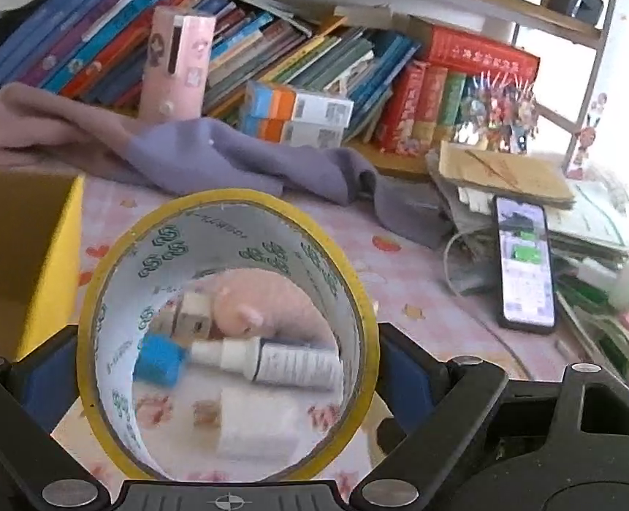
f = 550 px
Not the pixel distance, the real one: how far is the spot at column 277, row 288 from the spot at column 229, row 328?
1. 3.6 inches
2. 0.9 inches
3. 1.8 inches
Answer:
3. 1.8 inches
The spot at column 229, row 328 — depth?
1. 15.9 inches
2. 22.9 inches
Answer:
1. 15.9 inches
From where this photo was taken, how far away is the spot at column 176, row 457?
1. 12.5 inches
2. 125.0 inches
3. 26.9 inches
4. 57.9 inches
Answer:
1. 12.5 inches
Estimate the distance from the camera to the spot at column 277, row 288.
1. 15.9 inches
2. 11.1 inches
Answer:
1. 15.9 inches
